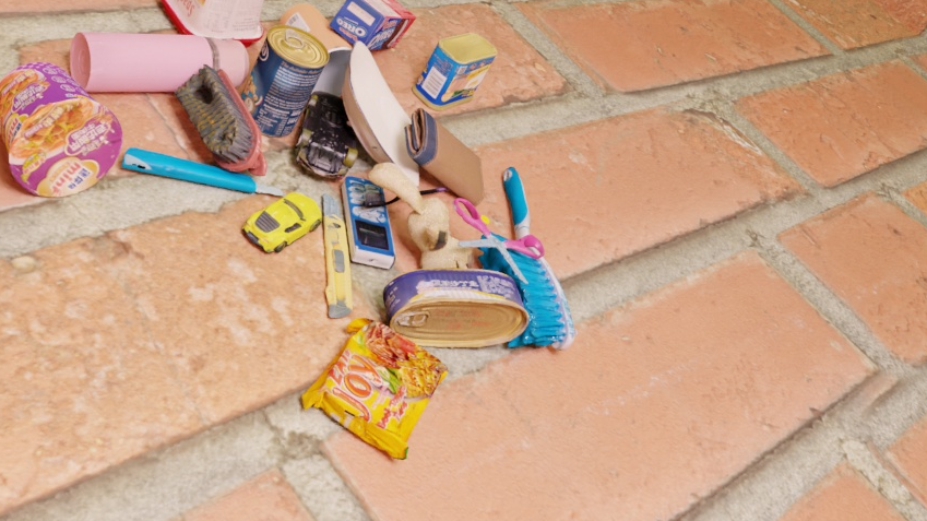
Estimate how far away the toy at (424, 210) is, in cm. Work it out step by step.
Endpoints: (391, 163), (452, 269)
Actual size ~ 13.3 cm
Apparent size = sqrt((452 - 391)**2 + (269 - 163)**2) = 122 px
Focal length ~ 1000 px
Distance = focal length * actual size / apparent size = 1000 * 13.3 / 122 = 109.0 cm
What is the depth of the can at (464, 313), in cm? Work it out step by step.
Endpoints: (385, 309), (526, 310)
Actual size ~ 14.5 cm
Apparent size = sqrt((526 - 385)**2 + (310 - 309)**2) = 141 px
Distance = focal length * actual size / apparent size = 1000 * 14.5 / 141 = 102.8 cm
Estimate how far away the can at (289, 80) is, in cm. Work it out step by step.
Endpoints: (308, 33), (262, 132)
Actual size ~ 12.8 cm
Apparent size = sqrt((308 - 262)**2 + (132 - 33)**2) = 109 px
Distance = focal length * actual size / apparent size = 1000 * 12.8 / 109 = 117.4 cm
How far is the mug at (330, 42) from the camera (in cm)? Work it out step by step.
Endpoints: (296, 4), (341, 94)
Actual size ~ 12.9 cm
Apparent size = sqrt((341 - 296)**2 + (94 - 4)**2) = 101 px
Distance = focal length * actual size / apparent size = 1000 * 12.9 / 101 = 127.7 cm
